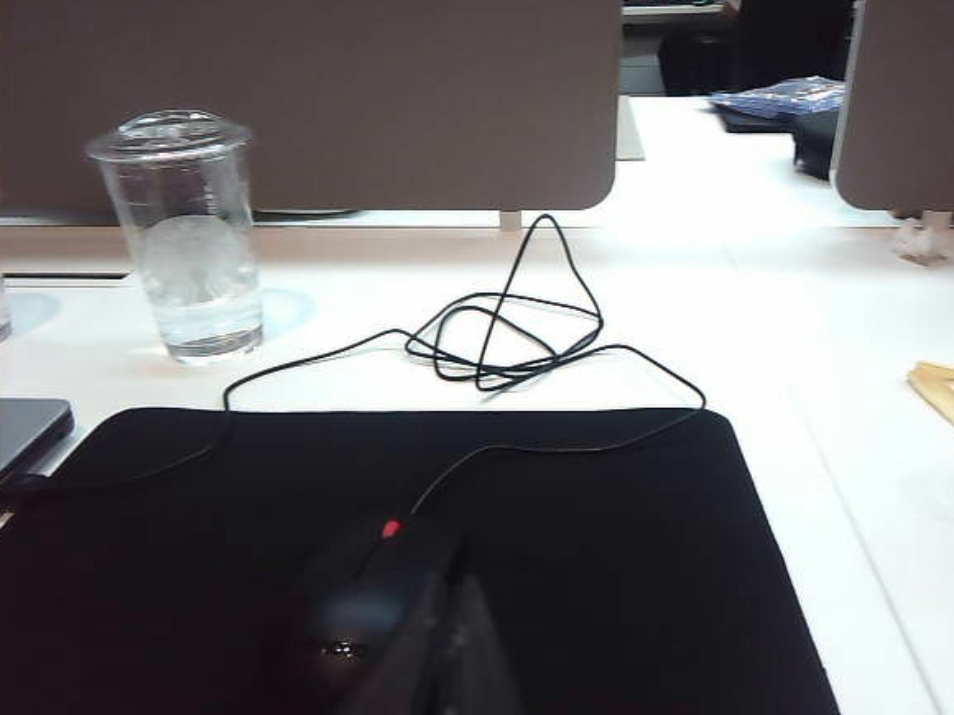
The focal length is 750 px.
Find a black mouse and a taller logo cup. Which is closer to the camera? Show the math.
Black mouse: at (352, 625), depth: about 26.5 cm
Taller logo cup: at (183, 240), depth: about 45.8 cm
Comparison: 26.5 < 45.8
Answer: black mouse
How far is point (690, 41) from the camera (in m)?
3.442
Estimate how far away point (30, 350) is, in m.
0.523
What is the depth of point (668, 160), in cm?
95.4
